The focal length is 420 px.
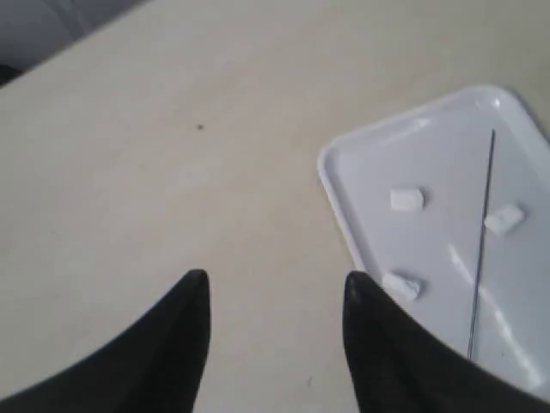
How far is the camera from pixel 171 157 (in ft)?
1.490

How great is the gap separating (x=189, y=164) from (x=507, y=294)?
315mm

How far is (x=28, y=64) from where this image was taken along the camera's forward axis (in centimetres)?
70.5

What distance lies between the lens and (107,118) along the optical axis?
0.491 m

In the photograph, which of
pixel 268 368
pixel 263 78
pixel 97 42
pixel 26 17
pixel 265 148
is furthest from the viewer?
pixel 26 17

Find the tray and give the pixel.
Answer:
(331, 172)

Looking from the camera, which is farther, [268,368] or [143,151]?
[143,151]

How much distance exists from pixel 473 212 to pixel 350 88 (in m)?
0.178

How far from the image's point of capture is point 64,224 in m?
0.439

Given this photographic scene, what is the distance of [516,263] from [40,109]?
1.736 ft

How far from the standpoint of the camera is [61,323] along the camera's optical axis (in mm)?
394

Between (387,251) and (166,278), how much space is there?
20.4cm

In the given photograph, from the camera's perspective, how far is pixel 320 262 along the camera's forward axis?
1.248 ft

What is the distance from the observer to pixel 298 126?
0.445 meters

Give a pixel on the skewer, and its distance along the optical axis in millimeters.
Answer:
(483, 232), 366 millimeters

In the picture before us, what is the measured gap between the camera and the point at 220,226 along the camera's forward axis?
41.1 centimetres

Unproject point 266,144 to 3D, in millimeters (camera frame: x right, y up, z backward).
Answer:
(-7, 45, -442)

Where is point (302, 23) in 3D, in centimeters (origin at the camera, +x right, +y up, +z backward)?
(3.5, 19.4, -50.3)
